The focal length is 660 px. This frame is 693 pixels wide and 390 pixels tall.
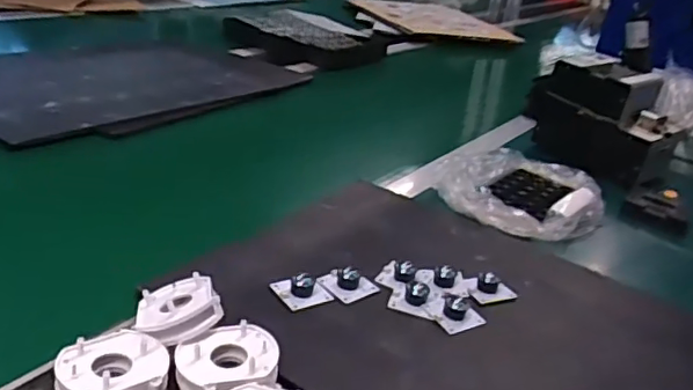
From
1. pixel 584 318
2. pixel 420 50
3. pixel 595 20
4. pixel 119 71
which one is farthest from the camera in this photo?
pixel 420 50

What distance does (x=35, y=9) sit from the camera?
1.489 metres

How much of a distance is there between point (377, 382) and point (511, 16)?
2148 mm

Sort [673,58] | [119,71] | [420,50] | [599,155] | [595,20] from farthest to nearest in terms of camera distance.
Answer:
[420,50], [595,20], [673,58], [119,71], [599,155]

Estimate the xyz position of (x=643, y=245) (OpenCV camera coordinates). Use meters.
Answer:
(0.363, 0.062, 0.801)

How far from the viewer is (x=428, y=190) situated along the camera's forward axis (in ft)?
2.707

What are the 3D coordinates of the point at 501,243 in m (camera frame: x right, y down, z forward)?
(0.178, 0.056, 0.752)

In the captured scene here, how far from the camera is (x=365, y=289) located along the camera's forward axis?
609mm

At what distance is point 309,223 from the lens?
2.376 ft

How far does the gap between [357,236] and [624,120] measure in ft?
1.717

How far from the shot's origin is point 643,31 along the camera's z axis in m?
1.054

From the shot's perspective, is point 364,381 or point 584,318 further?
point 584,318

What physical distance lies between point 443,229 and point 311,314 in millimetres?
248

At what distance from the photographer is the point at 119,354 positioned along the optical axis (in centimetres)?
44.9

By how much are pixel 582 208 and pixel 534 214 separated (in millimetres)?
62

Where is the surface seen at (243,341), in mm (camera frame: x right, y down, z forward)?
(-75, 108, 479)

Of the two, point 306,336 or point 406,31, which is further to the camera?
point 406,31

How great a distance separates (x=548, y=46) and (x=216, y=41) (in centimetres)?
127.2

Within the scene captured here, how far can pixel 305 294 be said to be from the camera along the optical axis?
0.587 m

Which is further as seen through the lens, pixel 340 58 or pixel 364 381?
pixel 340 58

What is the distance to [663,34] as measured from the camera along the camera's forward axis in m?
1.403

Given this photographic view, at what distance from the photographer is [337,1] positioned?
207.4cm
